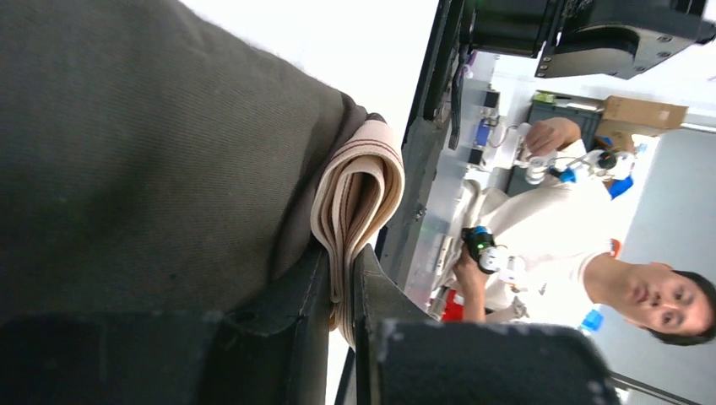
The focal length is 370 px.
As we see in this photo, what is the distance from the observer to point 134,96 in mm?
67

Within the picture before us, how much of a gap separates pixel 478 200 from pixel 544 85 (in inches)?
50.05

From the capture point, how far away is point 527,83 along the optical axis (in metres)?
1.996

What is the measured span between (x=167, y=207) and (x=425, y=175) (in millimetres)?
296

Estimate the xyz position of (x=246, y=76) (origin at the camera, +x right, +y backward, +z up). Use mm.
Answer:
(-26, -87, 31)

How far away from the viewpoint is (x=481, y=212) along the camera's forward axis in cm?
109.0

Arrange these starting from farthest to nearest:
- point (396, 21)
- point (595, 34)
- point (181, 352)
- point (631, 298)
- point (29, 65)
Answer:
point (631, 298) > point (595, 34) > point (396, 21) > point (29, 65) > point (181, 352)

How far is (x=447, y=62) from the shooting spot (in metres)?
0.281

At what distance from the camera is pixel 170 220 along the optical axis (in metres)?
0.079

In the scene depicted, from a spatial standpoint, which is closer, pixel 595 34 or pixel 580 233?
pixel 595 34

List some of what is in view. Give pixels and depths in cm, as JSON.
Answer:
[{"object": "beige waistband", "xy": [359, 190], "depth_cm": 12.3}]

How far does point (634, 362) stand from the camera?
1986 millimetres

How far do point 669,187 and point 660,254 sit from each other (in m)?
0.360

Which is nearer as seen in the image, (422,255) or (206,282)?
(206,282)

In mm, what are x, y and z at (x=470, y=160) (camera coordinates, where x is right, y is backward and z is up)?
(237, -754, 96)

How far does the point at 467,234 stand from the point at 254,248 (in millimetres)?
985

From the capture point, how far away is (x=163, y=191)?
0.076 m

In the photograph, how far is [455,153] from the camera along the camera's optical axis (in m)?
0.530
